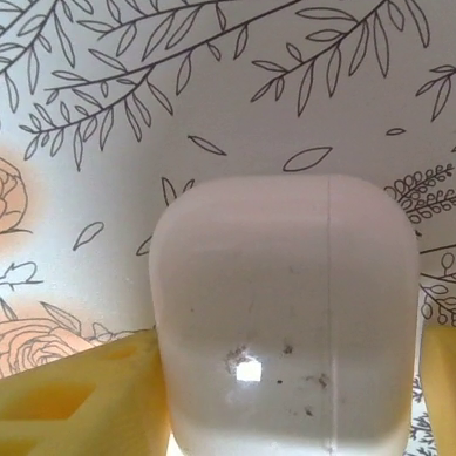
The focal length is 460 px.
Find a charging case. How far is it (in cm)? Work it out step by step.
Pixel: (284, 277)
Edge pixels: (156, 315), (416, 315)
Apparent span = 416 - 156 = 260 px
True span ≈ 4.2 cm
Distance = focal length · true span / apparent span = 460 · 4.2 / 260 = 7.4 cm
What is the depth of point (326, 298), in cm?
6.7
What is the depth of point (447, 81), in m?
0.078
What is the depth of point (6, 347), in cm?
9.8
